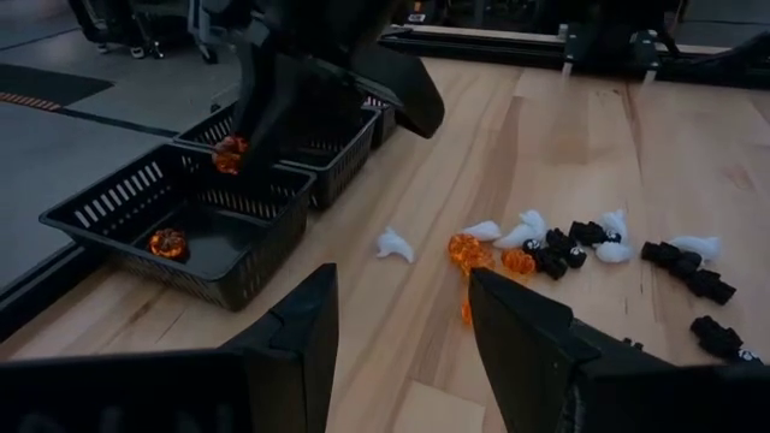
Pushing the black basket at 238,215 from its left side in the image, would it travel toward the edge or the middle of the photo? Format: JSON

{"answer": "the middle"}

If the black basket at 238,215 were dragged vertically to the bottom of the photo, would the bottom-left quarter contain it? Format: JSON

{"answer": "yes"}

